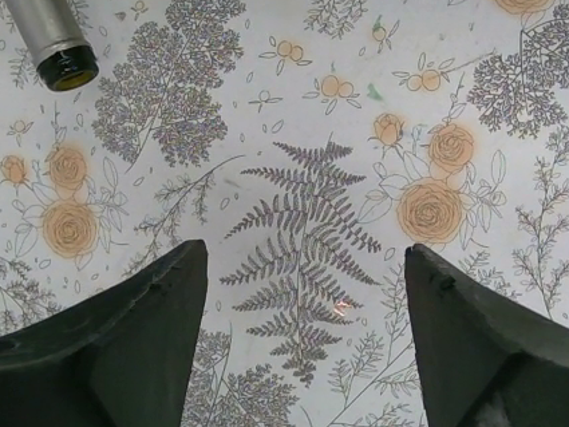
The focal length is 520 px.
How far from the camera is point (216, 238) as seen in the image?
34.3 centimetres

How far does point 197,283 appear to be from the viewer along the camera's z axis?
141 millimetres

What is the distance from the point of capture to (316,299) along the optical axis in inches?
13.26

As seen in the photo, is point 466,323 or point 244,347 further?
point 244,347

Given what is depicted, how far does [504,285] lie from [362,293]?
8.7 cm

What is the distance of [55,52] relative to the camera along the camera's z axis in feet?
0.83

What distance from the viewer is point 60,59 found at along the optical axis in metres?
0.26

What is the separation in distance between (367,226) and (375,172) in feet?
0.11

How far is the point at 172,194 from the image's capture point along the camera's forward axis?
0.34 metres

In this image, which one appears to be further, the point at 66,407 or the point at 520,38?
the point at 520,38

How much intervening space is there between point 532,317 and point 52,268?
13.42 inches

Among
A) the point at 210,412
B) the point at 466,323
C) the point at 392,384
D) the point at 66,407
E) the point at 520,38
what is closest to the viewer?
the point at 66,407

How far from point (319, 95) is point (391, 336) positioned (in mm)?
158

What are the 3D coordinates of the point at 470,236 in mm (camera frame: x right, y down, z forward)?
(114, 14, 316)

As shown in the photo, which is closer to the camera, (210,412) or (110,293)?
(110,293)

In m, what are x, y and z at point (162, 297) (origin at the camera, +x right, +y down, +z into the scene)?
(-0.025, 0.017, 0.109)

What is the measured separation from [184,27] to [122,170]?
10.1 cm

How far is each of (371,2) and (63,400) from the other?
0.30 meters

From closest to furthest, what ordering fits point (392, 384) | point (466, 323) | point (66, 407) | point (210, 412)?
point (66, 407) < point (466, 323) < point (392, 384) < point (210, 412)

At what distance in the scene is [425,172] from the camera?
31.6 cm

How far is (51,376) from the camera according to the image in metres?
0.07

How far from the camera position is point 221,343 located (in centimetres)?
35.1

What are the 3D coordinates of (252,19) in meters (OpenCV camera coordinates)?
(-0.020, -0.122, 0.322)
